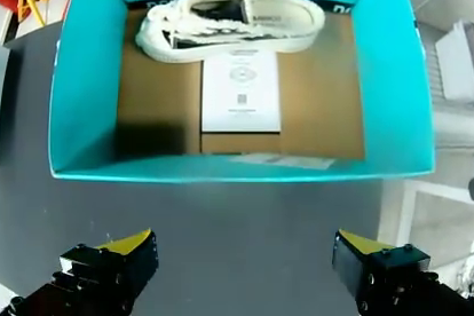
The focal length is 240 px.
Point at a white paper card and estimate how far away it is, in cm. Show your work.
Location: (241, 91)
Endpoints: (203, 92), (278, 92)
Size in pixels = 278 - 203 = 75 px
Physical size ~ 11.1 cm
Depth = focal length * physical size / size in pixels = 240 * 11.1 / 75 = 35.5 cm
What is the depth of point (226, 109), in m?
0.346
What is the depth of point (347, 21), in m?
0.340
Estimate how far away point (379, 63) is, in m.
0.282
